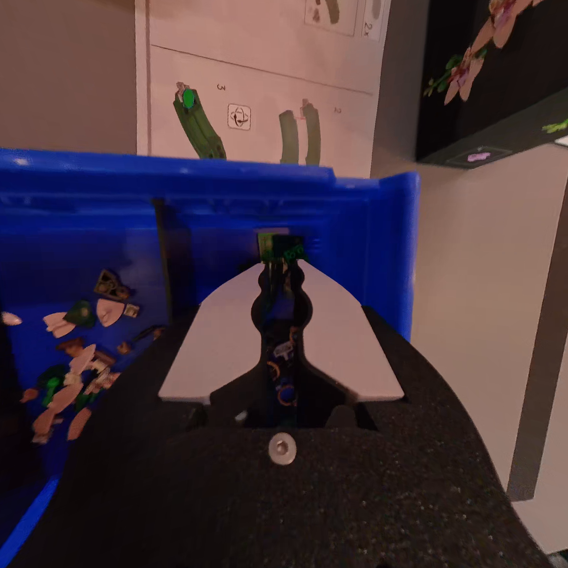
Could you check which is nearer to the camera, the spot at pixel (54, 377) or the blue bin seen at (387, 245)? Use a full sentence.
When the spot at pixel (54, 377) and the blue bin seen at (387, 245) are compared by distance to the camera, the closer is the blue bin seen at (387, 245).
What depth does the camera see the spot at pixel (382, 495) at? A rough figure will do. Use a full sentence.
The range from the camera to the spot at pixel (382, 495) is 43 millimetres.
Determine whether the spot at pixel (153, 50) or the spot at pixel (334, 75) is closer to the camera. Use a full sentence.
Between the spot at pixel (334, 75) and the spot at pixel (153, 50), the nearer to the camera turns out to be the spot at pixel (153, 50).
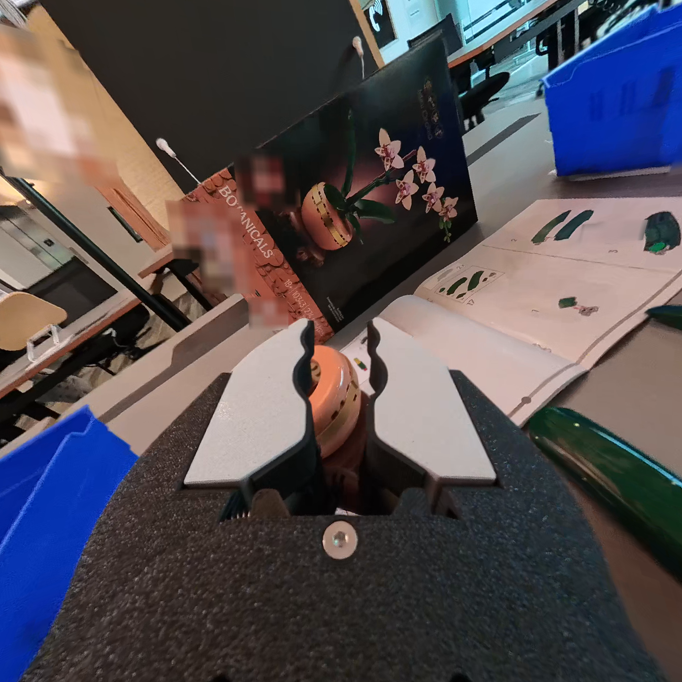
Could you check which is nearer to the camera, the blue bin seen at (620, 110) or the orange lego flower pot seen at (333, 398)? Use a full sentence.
When the blue bin seen at (620, 110) and the orange lego flower pot seen at (333, 398) are compared by distance to the camera, the closer is the orange lego flower pot.
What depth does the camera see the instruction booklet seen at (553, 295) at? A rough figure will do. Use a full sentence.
The range from the camera to the instruction booklet seen at (553, 295) is 229 millimetres.
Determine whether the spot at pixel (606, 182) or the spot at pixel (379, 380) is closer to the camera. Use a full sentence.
Between the spot at pixel (379, 380) and the spot at pixel (606, 182), the nearer to the camera turns out to be the spot at pixel (379, 380).
